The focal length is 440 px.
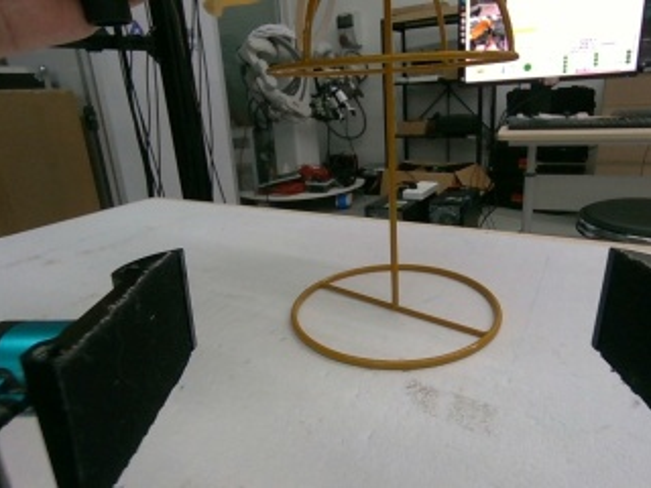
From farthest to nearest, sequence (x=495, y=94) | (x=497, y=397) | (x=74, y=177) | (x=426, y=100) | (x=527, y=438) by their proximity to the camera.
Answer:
(x=426, y=100)
(x=495, y=94)
(x=74, y=177)
(x=497, y=397)
(x=527, y=438)

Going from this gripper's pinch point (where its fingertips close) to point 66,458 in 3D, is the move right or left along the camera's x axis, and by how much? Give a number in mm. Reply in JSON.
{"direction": "left", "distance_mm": 47}

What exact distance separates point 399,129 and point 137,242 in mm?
2940

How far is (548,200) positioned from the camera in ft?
5.773

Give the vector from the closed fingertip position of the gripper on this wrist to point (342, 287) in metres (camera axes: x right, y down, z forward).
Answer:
(0.002, 0.032, 0.276)

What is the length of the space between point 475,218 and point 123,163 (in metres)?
1.532

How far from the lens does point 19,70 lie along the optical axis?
1751 mm

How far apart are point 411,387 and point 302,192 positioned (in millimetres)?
2866

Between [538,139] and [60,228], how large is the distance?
1254 millimetres

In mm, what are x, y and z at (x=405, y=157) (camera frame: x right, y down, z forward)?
(633, -677, 3444)

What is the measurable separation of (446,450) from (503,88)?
316.1 cm

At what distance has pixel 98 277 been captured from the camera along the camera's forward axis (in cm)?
45.5

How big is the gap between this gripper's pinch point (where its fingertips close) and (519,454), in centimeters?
14.9

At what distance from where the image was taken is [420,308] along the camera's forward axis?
13.51 inches

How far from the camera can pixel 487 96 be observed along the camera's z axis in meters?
3.003

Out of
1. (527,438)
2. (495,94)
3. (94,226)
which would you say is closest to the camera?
(527,438)

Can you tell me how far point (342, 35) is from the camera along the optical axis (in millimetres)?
3407

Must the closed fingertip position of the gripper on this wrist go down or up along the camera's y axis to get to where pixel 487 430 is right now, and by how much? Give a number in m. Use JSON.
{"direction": "down", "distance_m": 0.087}

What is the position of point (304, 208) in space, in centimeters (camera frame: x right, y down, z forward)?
(-14.6, -25.1, 313.8)

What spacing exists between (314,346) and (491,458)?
0.434ft

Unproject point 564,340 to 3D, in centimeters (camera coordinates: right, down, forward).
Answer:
(15.8, 6.4, 28.4)

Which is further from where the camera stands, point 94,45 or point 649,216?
point 94,45

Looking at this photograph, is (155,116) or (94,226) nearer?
(94,226)

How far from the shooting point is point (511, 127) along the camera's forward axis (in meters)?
1.473

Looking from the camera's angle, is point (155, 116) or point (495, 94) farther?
point (495, 94)

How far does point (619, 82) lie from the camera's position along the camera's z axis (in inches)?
80.28

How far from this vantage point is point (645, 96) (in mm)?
1997
